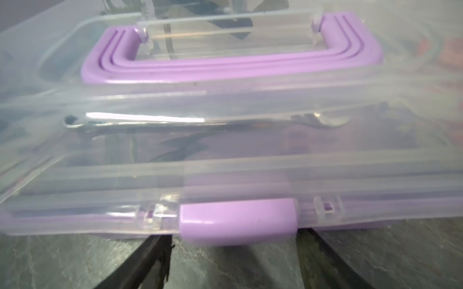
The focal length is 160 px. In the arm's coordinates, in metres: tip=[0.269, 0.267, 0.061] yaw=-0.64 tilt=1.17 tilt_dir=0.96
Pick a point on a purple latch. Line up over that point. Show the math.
Purple latch: pixel (240, 222)
Going straight down, the gripper lands at: (232, 233)
Offset right in the image: about 0.005 m
Offset up in the image: about -0.002 m
Image right, in the arm's axes = (cos(yaw), sin(yaw)) = (cos(-0.64), sin(-0.64)) = (0.802, -0.597)
Image up, in the arm's axes = (-sin(yaw), cos(yaw)) = (0.597, 0.802)
Move = offset right * image right + offset up * image up = 0.005 * (0.802, -0.597) + (-0.002) * (0.597, 0.802) = (0.003, -0.005) m
New position = tip + move = (0.269, 0.267) + (0.003, -0.005) = (0.272, 0.262) m
Length of the move = sqrt(0.003^2 + (-0.005)^2) = 0.006 m
Already lined up (within 0.02 m)? 0.006 < 0.02, so yes
